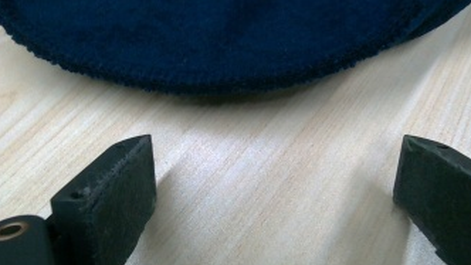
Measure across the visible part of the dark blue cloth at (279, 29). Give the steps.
Physical size ≈ 16.9 cm
Opposite edges: (6, 29), (431, 29)
Apparent size = 431 - 6 = 425 px
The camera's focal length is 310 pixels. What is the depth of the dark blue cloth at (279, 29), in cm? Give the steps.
Distance = focal length * physical size / apparent size = 310 * 16.9 / 425 = 12.3 cm
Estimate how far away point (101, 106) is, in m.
0.121
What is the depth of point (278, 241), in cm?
9.8
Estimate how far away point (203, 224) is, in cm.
10.1
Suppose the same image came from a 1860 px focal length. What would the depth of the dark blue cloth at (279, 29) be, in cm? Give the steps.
Distance = focal length * physical size / apparent size = 1860 * 16.9 / 425 = 74.0 cm
